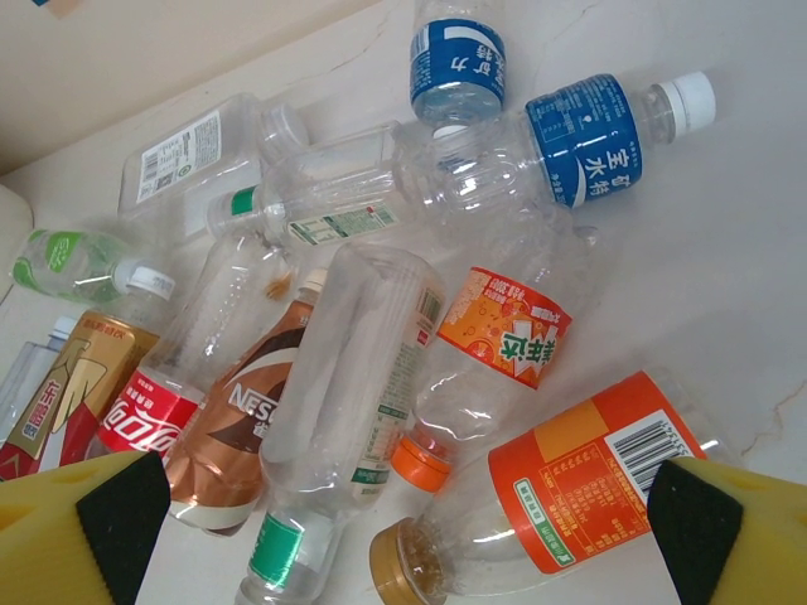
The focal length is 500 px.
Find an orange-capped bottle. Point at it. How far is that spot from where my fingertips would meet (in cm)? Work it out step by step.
Where the fingertips would meet: pixel (408, 479), depth ≈ 9.4 cm
Orange-capped bottle: pixel (498, 340), depth ≈ 23.1 cm
Ahead = object depth − fingertip depth = 23.1 − 9.4 = 13.7 cm
Right of the fingertips ≈ 4.4 cm
Down from the fingertips ≈ -1.6 cm
Distance = √(ahead² + right² + down²) = √(13.7² + 4.4² + (-1.6)²) = 14.5 cm
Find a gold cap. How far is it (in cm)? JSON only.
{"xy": [406, 564], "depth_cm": 21.8}
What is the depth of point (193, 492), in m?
0.252
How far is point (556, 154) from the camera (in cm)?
25.4
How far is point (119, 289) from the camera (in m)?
0.388
